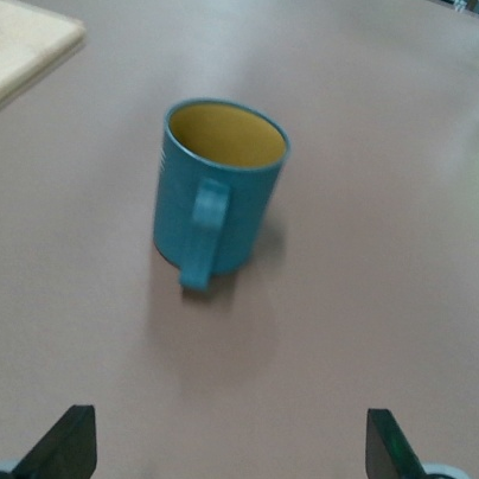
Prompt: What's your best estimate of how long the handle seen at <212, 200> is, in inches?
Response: 2.6 inches.

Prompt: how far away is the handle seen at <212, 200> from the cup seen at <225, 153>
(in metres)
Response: 0.084 metres.

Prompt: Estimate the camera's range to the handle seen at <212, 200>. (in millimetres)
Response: 255 millimetres.

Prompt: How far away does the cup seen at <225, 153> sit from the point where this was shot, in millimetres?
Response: 329 millimetres.

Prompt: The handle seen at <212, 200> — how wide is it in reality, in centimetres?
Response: 1.7 centimetres.

